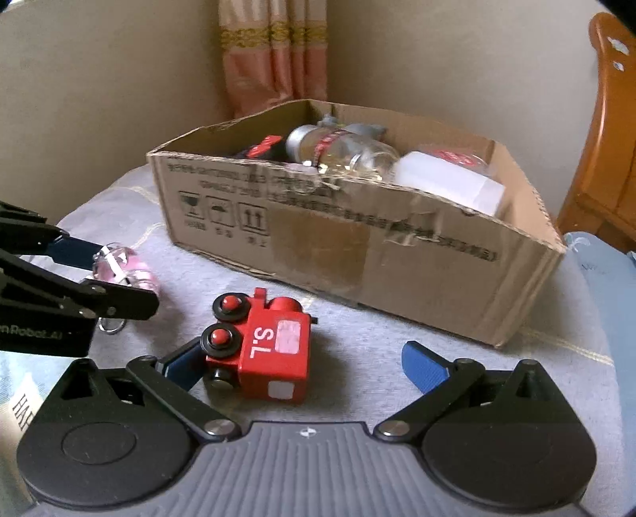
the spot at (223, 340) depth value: 124 mm
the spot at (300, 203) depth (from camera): 146 mm
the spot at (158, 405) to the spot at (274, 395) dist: 70 mm
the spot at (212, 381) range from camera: 120 mm
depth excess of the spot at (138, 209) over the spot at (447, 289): 118 mm
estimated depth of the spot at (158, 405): 65 mm
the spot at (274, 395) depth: 127 mm
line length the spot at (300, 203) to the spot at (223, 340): 75 mm
